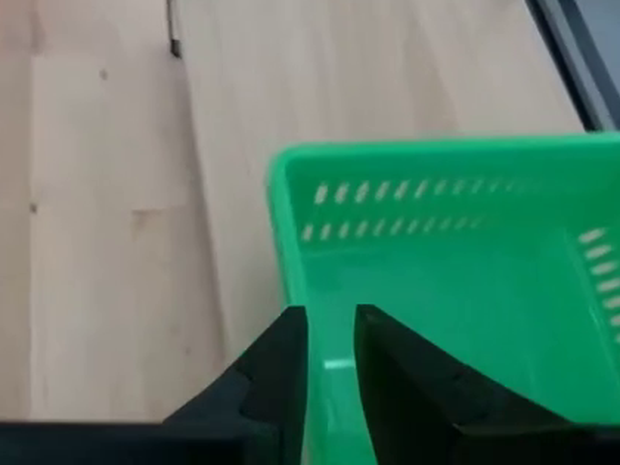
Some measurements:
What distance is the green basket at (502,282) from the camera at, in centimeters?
Maybe 19 centimeters.
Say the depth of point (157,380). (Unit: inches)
Maybe 8 inches.
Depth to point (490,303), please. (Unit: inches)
Approximately 8 inches.
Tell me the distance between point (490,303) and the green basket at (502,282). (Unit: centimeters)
approx 1 centimeter
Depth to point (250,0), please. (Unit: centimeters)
The camera is 23 centimeters from point (250,0).
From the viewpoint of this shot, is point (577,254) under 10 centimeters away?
No.
